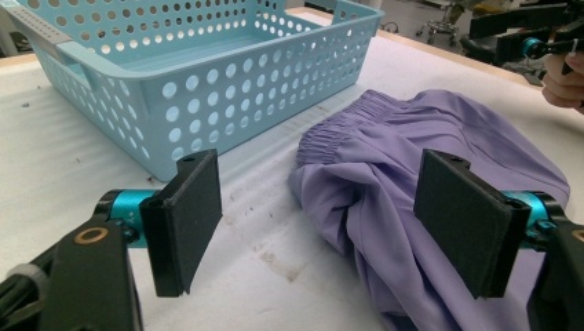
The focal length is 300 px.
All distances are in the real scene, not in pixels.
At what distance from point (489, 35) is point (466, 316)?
32.4cm

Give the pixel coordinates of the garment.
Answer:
(413, 179)

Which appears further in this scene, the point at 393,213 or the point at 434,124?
the point at 434,124

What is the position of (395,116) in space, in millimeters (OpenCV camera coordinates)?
(87, -41, 250)

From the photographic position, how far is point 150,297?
0.489 ft

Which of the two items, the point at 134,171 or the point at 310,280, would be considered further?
the point at 134,171

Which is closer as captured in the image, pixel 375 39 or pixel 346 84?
pixel 346 84

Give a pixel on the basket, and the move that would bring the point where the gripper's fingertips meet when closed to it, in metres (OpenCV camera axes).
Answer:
[192,76], offset (-0.067, -0.058, 0.057)

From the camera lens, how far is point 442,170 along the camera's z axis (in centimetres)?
9.2

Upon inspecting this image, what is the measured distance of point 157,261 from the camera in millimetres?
72

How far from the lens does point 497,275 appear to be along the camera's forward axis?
7.3 centimetres

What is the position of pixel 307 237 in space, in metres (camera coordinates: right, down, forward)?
(0.010, 0.045, 0.188)

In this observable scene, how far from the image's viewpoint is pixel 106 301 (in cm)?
4.8

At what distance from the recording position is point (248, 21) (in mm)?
437

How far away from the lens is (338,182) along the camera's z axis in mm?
171

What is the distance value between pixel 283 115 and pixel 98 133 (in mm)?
155

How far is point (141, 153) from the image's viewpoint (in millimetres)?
202

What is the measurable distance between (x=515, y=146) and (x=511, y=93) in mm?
224

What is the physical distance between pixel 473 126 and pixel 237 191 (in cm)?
20.9
